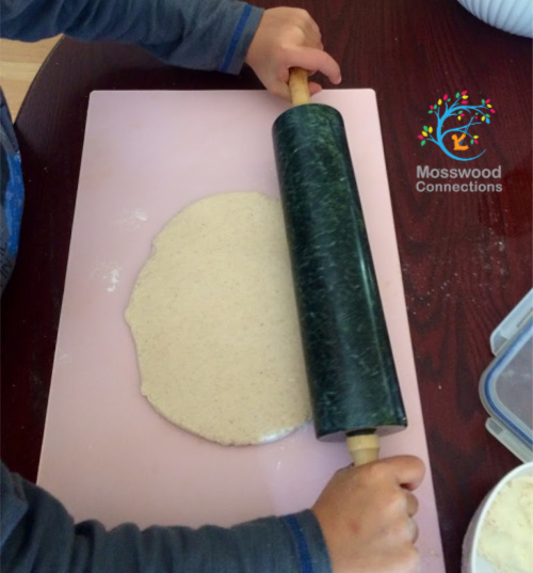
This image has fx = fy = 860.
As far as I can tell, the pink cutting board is 70.8 centimeters from the camera.
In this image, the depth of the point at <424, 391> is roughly 68.6 centimeters.
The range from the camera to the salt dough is 70.1 centimeters.
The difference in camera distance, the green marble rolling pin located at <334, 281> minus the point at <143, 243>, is -9.8 centimeters.
